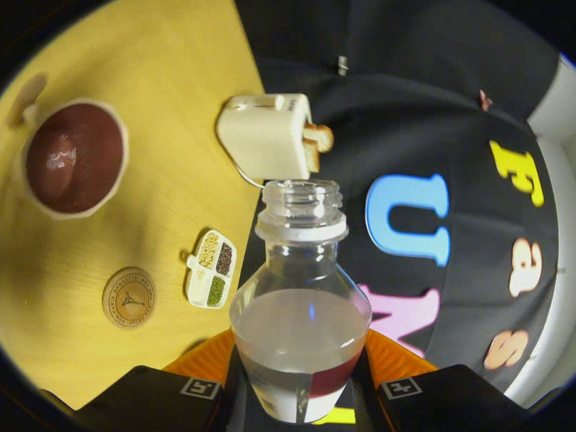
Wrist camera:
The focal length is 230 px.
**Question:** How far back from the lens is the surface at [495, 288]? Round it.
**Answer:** 21 inches

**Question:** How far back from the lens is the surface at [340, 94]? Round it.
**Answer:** 35 inches

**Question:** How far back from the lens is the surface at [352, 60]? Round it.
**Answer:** 33 inches

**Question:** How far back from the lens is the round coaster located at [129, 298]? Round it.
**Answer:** 9 inches

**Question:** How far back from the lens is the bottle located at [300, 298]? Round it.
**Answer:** 3 inches

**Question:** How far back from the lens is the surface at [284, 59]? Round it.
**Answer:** 35 inches

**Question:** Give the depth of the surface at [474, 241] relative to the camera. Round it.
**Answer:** 24 inches

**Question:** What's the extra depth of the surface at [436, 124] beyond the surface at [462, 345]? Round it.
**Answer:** 11 inches

